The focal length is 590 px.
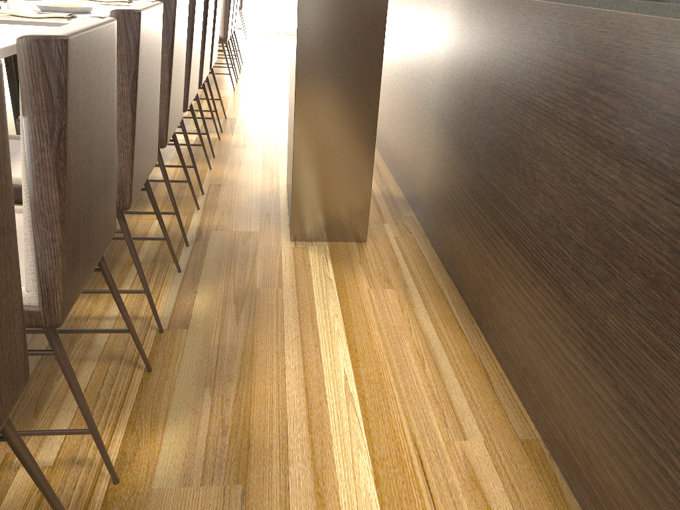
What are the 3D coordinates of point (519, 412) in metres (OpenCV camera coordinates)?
(0.47, 0.47, 1.53)

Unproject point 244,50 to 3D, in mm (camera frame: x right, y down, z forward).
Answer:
(-1218, -2303, 7519)

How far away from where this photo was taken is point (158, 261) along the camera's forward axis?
217 cm

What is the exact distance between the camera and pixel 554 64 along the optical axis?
141 cm

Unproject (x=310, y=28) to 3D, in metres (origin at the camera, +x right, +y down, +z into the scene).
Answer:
(-0.10, -0.71, 2.06)

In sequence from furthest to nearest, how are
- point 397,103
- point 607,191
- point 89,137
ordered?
point 397,103, point 607,191, point 89,137

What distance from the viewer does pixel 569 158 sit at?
1.33m

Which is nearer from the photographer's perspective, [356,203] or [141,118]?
[141,118]

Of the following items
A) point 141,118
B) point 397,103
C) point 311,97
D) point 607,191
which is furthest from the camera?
point 397,103

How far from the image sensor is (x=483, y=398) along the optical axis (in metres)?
1.57

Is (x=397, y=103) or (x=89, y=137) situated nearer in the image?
(x=89, y=137)

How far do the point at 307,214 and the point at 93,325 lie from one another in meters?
0.91

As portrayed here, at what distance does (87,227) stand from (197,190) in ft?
5.66

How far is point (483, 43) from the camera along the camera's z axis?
1889 mm

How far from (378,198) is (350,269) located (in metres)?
0.79

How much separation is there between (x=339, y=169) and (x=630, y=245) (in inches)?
52.4

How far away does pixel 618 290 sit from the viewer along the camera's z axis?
1.14 metres

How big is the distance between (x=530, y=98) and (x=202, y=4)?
5.96ft

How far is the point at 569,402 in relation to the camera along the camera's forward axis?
1319 millimetres

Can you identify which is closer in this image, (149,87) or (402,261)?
(149,87)

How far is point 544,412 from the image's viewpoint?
1.44 m

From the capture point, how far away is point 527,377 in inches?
60.3

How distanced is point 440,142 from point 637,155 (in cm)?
128
